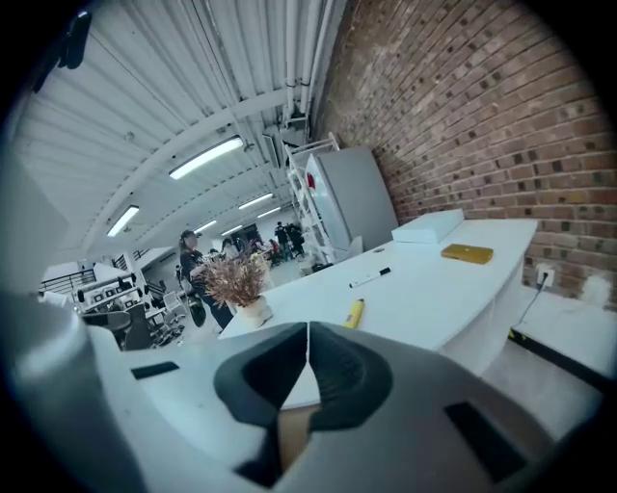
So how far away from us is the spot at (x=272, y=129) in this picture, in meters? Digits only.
1.976
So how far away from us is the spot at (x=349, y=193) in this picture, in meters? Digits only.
1.116
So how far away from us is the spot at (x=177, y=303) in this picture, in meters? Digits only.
3.309
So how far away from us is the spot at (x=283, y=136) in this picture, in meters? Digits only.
2.009
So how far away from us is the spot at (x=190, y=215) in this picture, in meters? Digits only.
3.669
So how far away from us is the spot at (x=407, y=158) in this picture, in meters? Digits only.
0.864
